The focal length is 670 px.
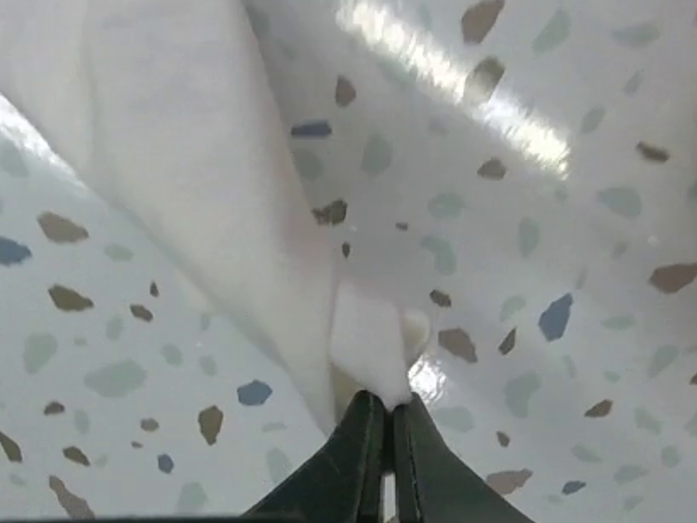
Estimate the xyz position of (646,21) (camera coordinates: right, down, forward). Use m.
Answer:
(0.116, -0.093, 0.261)

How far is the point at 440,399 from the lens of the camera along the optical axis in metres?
0.30

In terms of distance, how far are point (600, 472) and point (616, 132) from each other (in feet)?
0.51

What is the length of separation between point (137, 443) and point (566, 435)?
0.20 meters

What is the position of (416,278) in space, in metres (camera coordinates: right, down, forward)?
(0.029, 0.008, 0.288)

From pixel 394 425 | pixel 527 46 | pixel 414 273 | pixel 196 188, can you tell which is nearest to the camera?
pixel 394 425

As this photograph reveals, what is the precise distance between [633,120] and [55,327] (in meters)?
0.26

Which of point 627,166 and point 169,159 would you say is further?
point 627,166

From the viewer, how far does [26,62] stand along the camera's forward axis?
0.23 m

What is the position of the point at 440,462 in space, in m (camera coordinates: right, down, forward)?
(0.014, 0.031, 0.101)

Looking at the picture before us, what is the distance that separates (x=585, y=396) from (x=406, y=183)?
0.13 meters

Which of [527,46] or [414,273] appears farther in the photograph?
[414,273]

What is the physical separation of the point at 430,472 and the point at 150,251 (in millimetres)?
221

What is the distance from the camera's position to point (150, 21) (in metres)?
0.22

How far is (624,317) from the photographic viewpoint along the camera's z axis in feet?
0.94

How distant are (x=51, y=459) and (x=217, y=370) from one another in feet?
0.31

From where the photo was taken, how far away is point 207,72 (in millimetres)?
220

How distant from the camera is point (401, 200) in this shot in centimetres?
28.1

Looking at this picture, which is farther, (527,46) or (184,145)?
(527,46)

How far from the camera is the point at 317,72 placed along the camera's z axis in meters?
0.27

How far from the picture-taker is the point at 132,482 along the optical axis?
0.32 meters

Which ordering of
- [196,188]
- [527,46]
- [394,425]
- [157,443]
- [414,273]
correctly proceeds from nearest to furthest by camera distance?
[394,425] < [196,188] < [527,46] < [414,273] < [157,443]

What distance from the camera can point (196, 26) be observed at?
0.728ft
